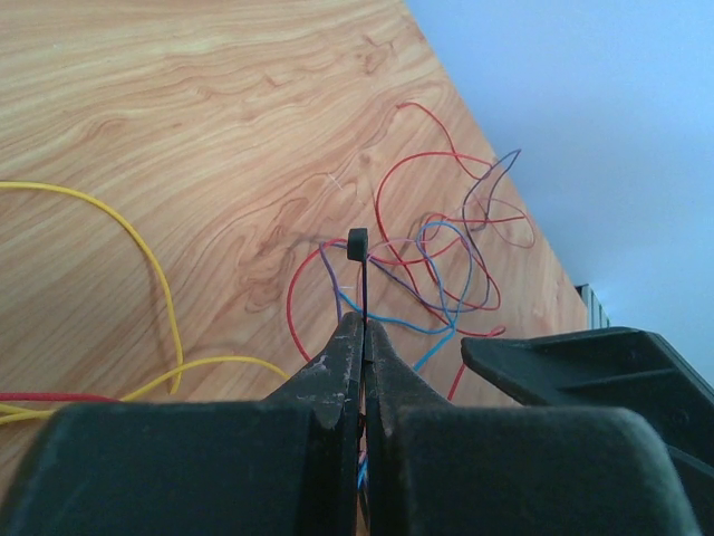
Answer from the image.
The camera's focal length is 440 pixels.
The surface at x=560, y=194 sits 0.60 metres from the camera.
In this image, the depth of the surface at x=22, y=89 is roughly 0.16 metres.
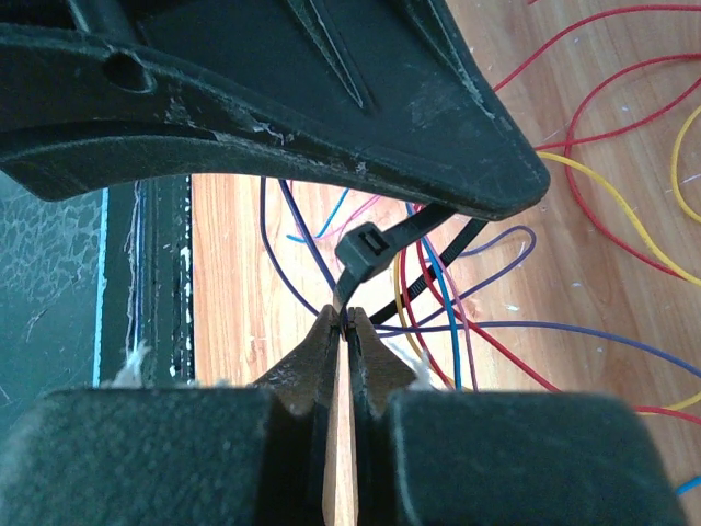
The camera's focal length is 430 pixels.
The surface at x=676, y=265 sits 0.17 metres from the camera.
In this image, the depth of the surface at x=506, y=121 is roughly 0.08 metres.
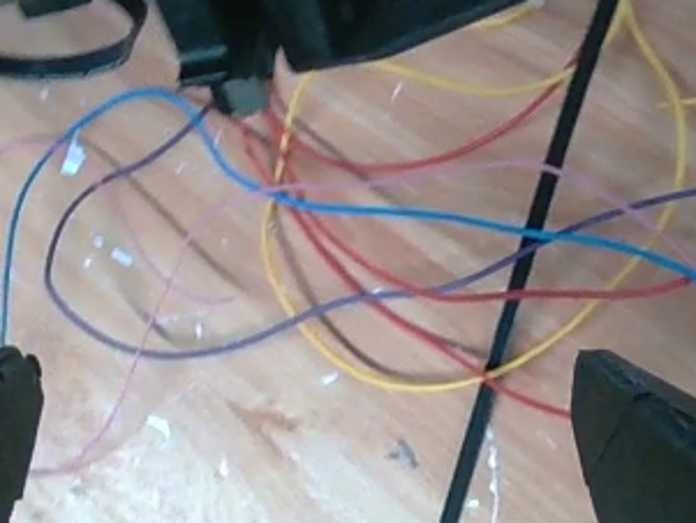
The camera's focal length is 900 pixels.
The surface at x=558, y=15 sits 0.27 metres from the camera.
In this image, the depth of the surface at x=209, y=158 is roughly 0.29 metres.
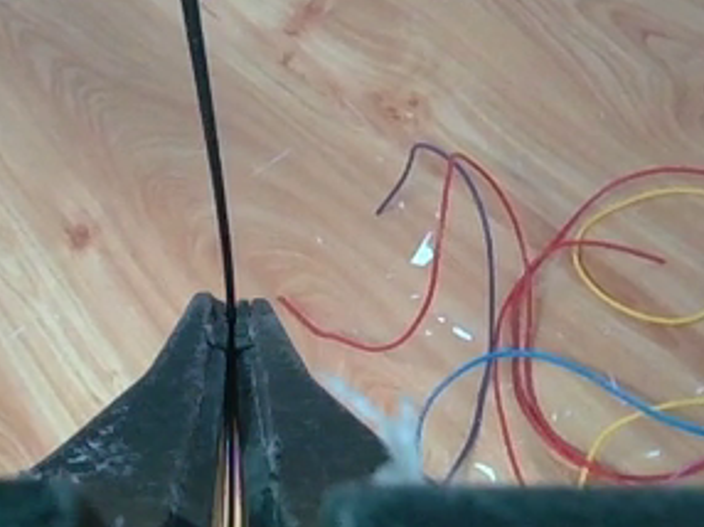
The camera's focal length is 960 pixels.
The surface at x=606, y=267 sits 0.40 metres from the camera.
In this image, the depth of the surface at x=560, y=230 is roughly 0.41 metres.
